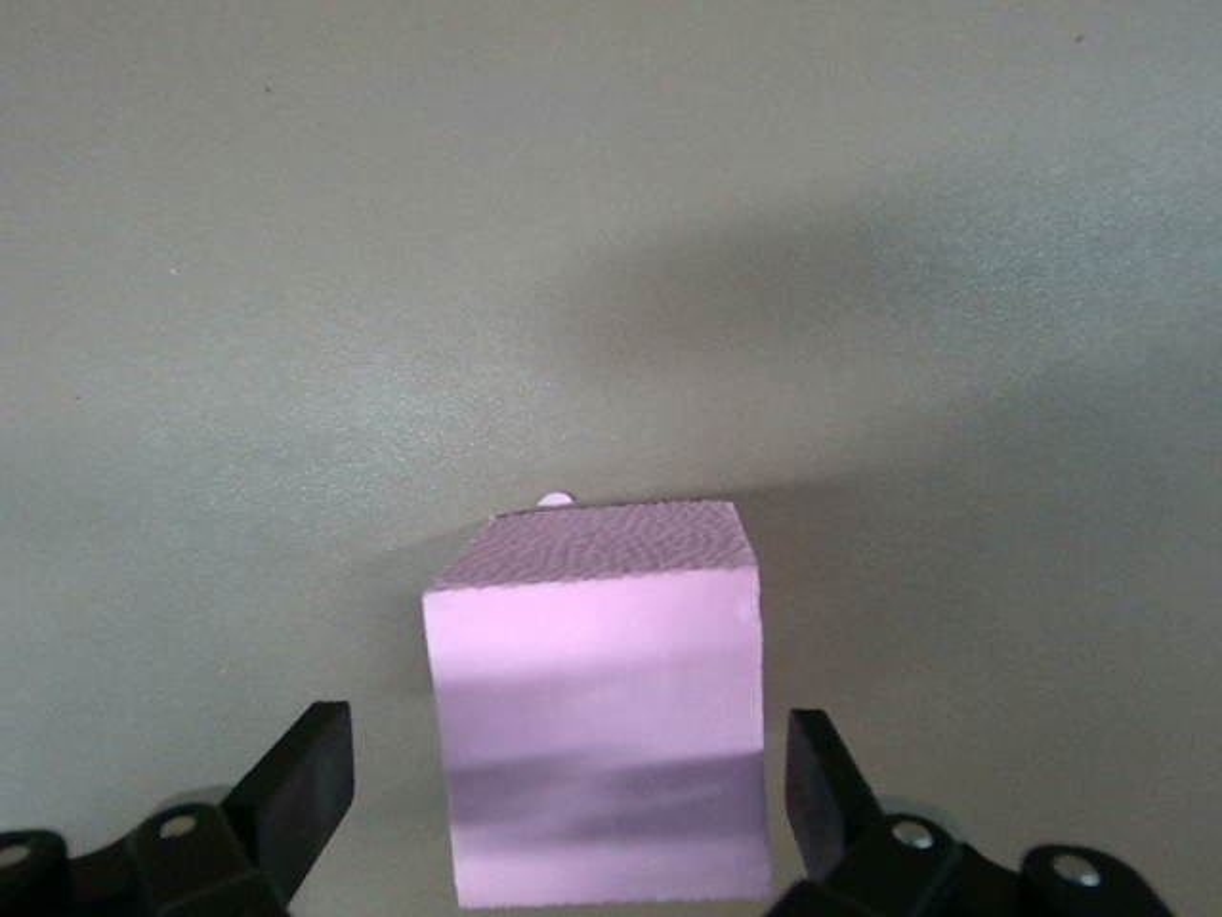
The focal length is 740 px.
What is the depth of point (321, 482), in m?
0.192
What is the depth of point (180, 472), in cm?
19.4
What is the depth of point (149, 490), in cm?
19.5
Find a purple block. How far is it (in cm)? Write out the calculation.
Position in the image: (596, 650)
Edges: (437, 710), (760, 698)
Size in pixels = sqrt((760 - 437)^2 + (710 - 698)^2) = 323 px
True size: about 5.8 cm
Depth = focal length * true size / size in pixels = 740 * 5.8 / 323 = 13.3 cm
